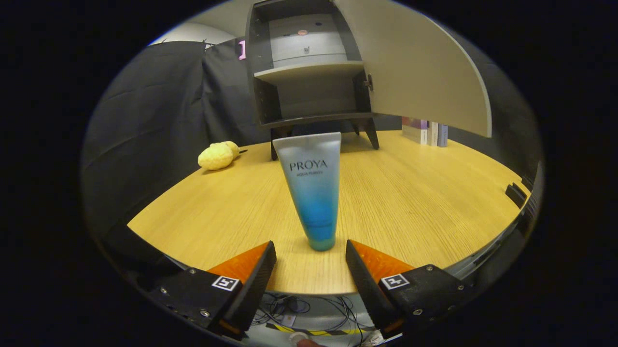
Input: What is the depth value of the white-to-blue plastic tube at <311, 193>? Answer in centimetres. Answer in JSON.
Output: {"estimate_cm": 11.1}
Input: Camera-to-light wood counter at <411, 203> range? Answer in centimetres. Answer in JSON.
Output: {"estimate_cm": 19.9}
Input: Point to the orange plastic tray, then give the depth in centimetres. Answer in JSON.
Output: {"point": null, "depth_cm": null}
